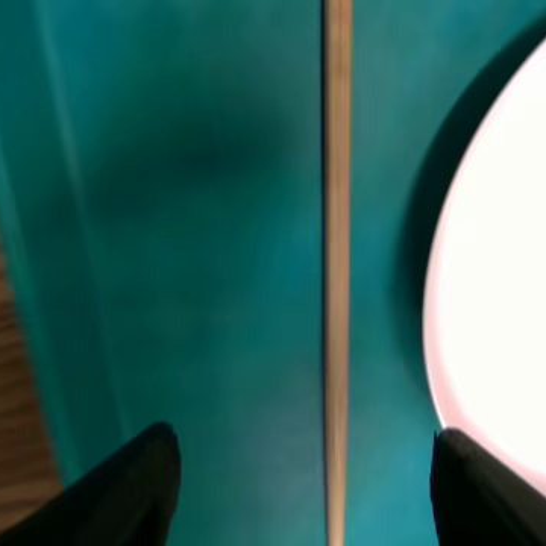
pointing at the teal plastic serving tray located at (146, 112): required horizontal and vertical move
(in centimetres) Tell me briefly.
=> Shift 4.3 centimetres to the left and 5.3 centimetres up.
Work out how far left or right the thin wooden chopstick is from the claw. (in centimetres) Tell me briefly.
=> Probably 0.9 centimetres to the right.
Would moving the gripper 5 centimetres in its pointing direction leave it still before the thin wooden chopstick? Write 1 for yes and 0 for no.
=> 1
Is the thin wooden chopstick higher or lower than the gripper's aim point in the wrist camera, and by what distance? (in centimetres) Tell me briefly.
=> Move 7.2 centimetres up.
